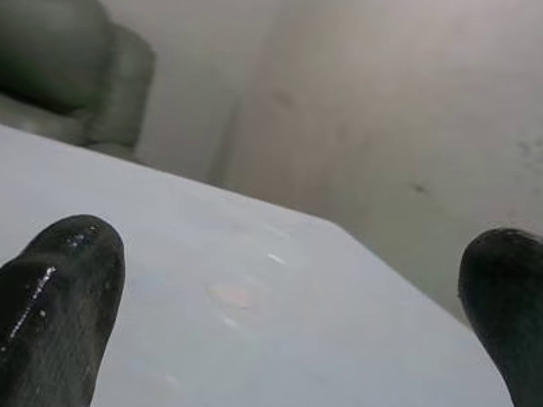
[INFO] the spot at (x=314, y=367) z distance from camera (millimeters): 413
[INFO] camera range to the spot at (x=496, y=291) (millimeters): 92
[INFO] the spot at (x=340, y=361) distance from lens (millimeters): 439
[INFO] camera-to-spot at (x=501, y=213) distance (millimeters): 964
[INFO] the spot at (x=251, y=202) camera range (millimeters): 847
[INFO] distance from camera to the spot at (x=542, y=263) (millimeters): 84
[INFO] the spot at (x=189, y=272) z distance from camera (millimeters): 490
[INFO] the spot at (x=314, y=367)–the spot at (x=496, y=291) distance (millimeters): 338
